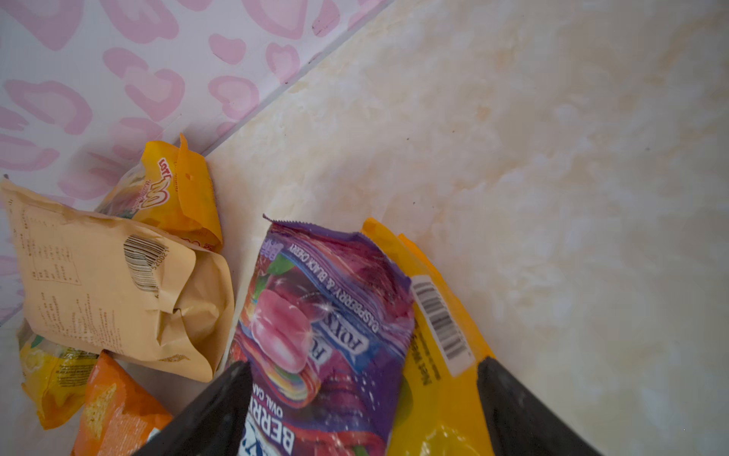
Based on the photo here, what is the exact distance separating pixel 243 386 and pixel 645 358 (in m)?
0.207

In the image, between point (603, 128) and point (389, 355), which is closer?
point (389, 355)

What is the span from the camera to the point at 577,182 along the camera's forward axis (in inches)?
6.82

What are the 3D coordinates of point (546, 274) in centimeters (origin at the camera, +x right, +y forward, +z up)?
(12.2, 16.9, -2.8)

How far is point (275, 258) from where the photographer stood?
0.157 meters

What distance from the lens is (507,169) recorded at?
0.193 meters

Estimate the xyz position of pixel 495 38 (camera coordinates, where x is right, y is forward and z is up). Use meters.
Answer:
(0.116, 0.221, 0.156)

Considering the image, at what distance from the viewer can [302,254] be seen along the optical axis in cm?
14.7

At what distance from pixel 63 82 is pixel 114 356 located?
0.274 m

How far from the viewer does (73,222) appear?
221 mm

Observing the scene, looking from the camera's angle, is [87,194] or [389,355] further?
[87,194]

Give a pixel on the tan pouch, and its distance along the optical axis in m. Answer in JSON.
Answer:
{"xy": [111, 291], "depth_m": 0.236}

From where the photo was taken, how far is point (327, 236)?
15.0cm

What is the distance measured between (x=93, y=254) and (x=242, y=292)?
0.413 ft

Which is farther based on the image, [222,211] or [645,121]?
[222,211]

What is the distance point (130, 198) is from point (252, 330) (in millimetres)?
247

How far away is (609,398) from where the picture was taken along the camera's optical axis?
14.3 cm

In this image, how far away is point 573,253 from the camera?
0.543 ft
